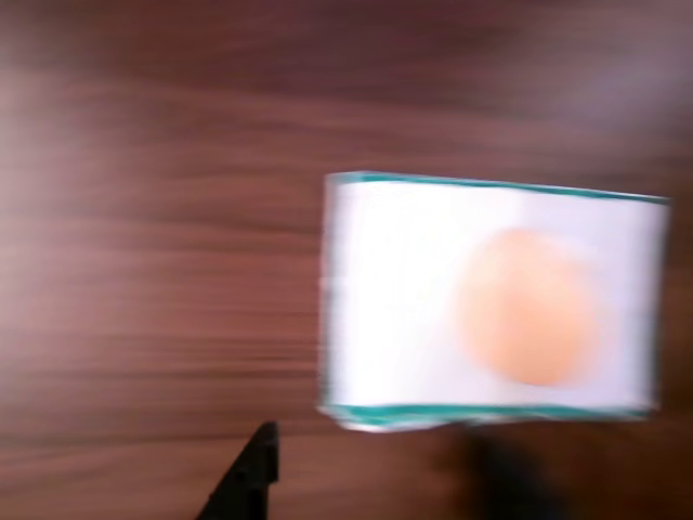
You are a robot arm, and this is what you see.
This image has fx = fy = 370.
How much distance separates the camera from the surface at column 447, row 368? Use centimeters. 21.0 cm
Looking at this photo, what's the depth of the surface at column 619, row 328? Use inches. 9.0 in
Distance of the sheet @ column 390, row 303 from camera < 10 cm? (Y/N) N
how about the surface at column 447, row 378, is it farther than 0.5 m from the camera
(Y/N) N
